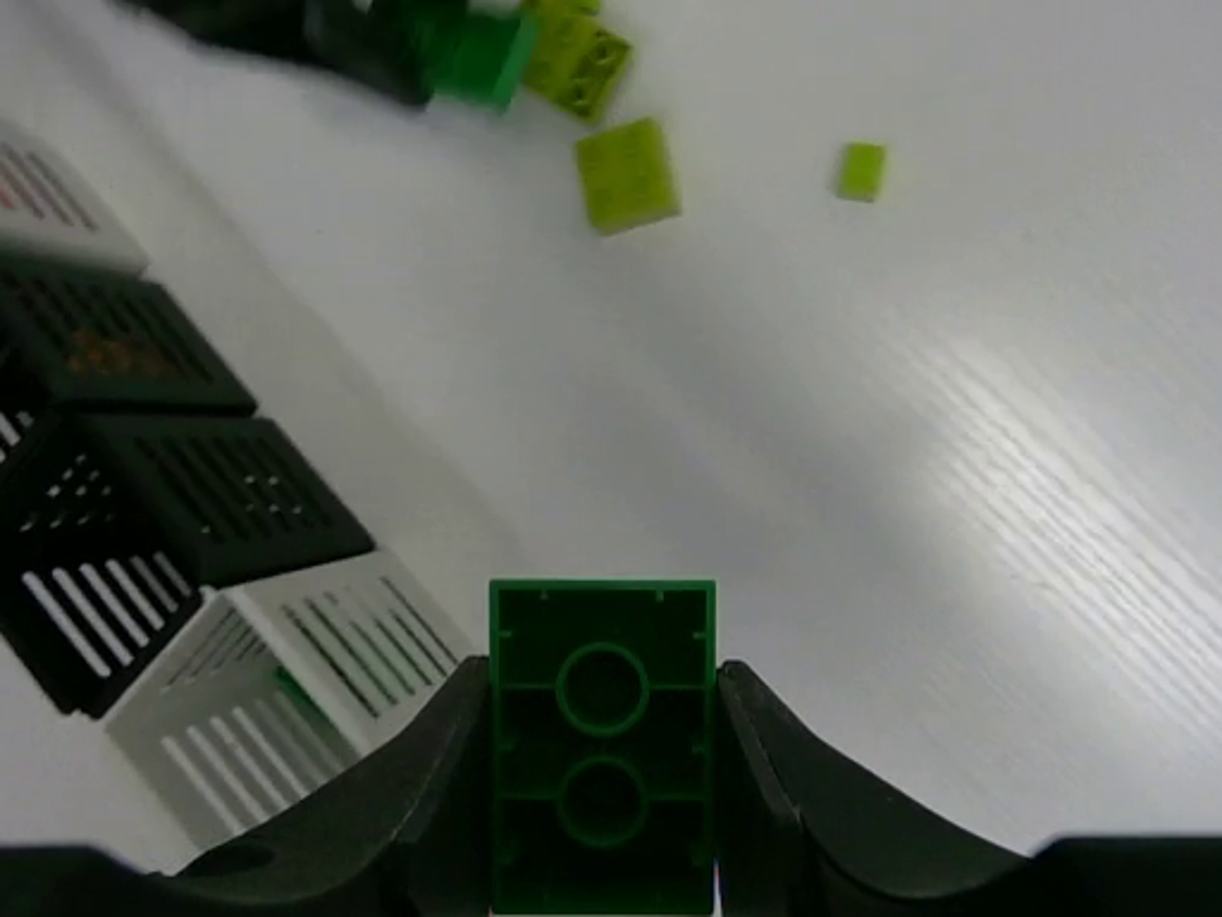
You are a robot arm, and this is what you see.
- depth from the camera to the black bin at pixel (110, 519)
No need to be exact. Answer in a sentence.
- The camera is separated from the black bin at pixel (110, 519) by 39 cm.
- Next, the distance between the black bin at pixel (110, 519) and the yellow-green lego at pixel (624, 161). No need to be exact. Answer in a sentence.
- The direct distance between the black bin at pixel (110, 519) and the yellow-green lego at pixel (624, 161) works out to 25 cm.
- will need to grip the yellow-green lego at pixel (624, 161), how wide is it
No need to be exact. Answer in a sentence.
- The yellow-green lego at pixel (624, 161) measures 3 cm across.
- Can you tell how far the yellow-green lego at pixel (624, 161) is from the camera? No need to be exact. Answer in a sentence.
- Measured from the camera, the yellow-green lego at pixel (624, 161) is 33 cm away.
